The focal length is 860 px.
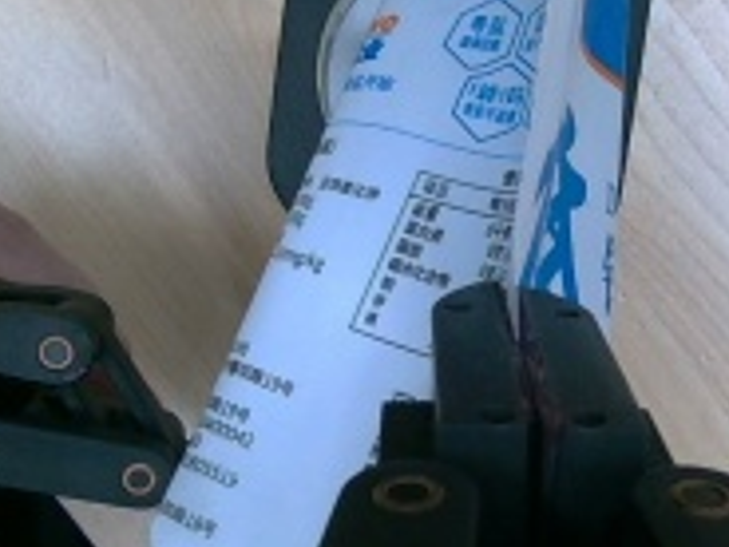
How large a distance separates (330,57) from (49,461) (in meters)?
0.098

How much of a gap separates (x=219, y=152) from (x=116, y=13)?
50mm

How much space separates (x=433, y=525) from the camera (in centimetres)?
6.6

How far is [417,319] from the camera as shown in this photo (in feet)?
0.451

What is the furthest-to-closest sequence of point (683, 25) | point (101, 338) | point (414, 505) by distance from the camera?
point (683, 25), point (101, 338), point (414, 505)

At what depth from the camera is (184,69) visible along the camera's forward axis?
0.265 m

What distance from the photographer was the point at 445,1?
0.502 ft

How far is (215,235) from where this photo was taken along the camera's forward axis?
26.6cm

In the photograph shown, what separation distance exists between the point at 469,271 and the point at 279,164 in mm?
62

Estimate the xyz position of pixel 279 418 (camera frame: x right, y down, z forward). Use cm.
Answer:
(-1.3, 2.3, 13.7)

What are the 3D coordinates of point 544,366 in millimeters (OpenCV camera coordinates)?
(19, 10, 88)

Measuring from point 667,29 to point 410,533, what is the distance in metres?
0.225

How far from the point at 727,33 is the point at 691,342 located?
0.092m

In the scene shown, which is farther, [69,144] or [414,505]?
[69,144]

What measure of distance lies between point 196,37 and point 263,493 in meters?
0.170

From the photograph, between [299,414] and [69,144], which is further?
[69,144]

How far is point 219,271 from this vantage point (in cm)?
26.6

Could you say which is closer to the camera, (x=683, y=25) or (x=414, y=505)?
(x=414, y=505)

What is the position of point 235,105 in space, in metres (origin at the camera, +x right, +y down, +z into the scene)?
(-0.038, -0.050, 0.264)

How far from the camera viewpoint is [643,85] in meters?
0.253

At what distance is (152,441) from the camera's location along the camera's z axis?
133 mm

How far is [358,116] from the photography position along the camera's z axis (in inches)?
5.99

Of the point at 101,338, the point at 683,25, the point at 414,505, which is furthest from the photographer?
the point at 683,25
